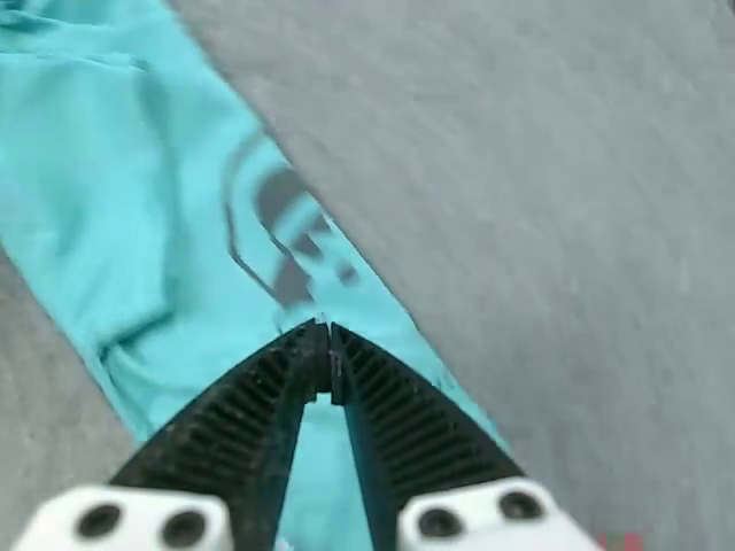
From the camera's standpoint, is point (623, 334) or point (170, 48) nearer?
point (170, 48)

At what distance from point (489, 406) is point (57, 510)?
0.250 m

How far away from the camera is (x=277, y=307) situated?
263 mm

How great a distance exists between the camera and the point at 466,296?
0.927 feet

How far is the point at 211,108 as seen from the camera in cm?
24.6

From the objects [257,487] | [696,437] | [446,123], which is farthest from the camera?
[696,437]

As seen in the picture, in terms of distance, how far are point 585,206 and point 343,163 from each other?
137 millimetres

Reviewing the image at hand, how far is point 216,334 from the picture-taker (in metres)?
0.259

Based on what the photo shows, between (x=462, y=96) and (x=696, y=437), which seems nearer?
(x=462, y=96)

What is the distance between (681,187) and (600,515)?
0.651 feet

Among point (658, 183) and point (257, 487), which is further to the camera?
point (658, 183)

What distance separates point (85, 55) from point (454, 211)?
18.8cm

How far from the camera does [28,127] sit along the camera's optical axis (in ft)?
0.755

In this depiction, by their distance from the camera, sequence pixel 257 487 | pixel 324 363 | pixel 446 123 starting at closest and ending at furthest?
pixel 257 487, pixel 324 363, pixel 446 123

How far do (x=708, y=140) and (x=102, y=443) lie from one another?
1.199 ft

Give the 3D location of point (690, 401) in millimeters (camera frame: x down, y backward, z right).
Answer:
(80, -317, 199)

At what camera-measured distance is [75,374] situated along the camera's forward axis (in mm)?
249

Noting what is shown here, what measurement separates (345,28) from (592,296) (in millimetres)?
197

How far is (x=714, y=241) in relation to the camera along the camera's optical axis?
309 millimetres

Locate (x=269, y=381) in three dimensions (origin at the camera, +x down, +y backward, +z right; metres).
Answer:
(0.024, -0.110, -0.019)

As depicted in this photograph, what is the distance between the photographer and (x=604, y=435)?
1.006 feet

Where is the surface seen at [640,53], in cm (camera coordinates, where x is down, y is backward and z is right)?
(-11.9, -28.8, 15.4)

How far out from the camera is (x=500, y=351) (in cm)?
29.0
